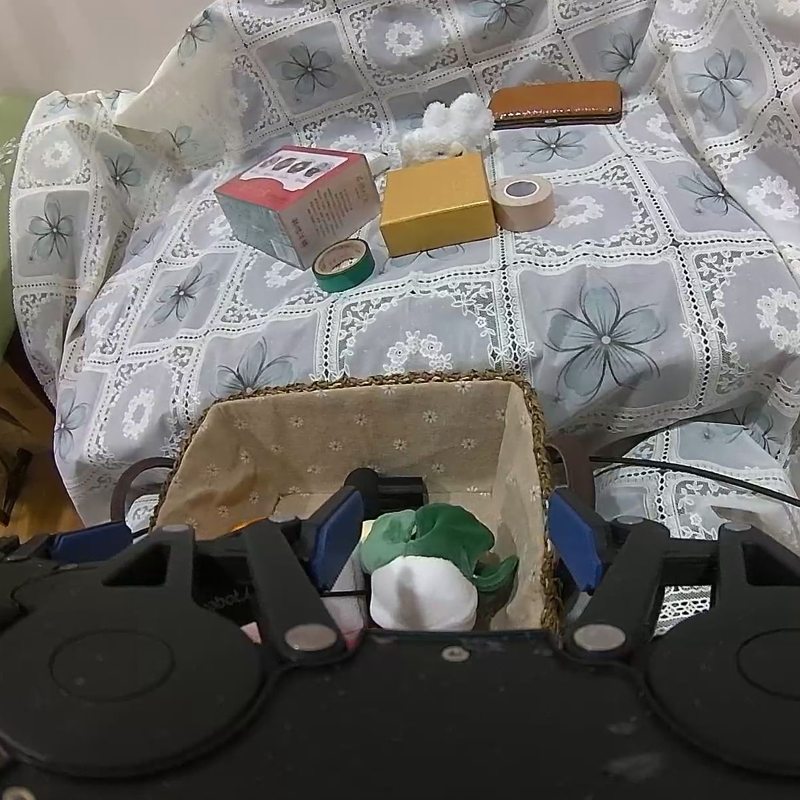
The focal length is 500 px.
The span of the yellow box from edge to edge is 0.08 m.
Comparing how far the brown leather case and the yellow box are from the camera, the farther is the brown leather case.
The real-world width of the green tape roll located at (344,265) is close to 0.05 m.
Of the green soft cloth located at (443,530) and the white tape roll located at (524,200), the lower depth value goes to the green soft cloth.
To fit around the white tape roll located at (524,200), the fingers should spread 0.05 m.
